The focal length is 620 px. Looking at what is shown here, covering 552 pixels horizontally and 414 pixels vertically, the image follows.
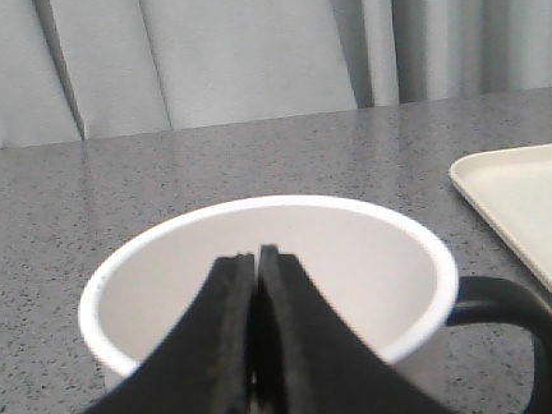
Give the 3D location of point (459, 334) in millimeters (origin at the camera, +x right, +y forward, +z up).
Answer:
(78, 277, -54)

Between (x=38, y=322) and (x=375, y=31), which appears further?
(x=375, y=31)

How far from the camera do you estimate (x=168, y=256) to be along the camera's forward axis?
0.634ft

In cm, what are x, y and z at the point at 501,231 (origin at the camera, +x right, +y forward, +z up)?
(11.7, 33.3, -1.2)

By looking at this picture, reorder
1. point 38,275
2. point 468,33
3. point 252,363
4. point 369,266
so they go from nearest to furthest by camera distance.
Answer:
point 252,363, point 369,266, point 38,275, point 468,33

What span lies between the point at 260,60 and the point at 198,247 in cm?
44.0

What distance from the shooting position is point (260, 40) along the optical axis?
1.972 ft

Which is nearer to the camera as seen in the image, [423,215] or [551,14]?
[423,215]

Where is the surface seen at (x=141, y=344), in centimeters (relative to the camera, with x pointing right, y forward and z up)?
(-3.7, 17.5, -3.7)

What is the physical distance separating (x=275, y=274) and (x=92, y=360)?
0.202 meters

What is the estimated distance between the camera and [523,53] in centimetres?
63.3

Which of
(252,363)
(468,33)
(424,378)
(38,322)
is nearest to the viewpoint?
(252,363)

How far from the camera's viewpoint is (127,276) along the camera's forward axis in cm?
17.9

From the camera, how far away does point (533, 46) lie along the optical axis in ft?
2.046

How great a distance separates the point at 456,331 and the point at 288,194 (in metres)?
0.188

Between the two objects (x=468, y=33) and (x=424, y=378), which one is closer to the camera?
(x=424, y=378)

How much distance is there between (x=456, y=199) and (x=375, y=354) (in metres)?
0.335

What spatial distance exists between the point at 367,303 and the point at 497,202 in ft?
0.732

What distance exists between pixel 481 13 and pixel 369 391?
2.074 ft

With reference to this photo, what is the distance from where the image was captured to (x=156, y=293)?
18.9 centimetres

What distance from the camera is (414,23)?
2.060 ft

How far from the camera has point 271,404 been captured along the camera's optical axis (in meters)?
0.092

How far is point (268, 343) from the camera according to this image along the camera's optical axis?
9.9 centimetres
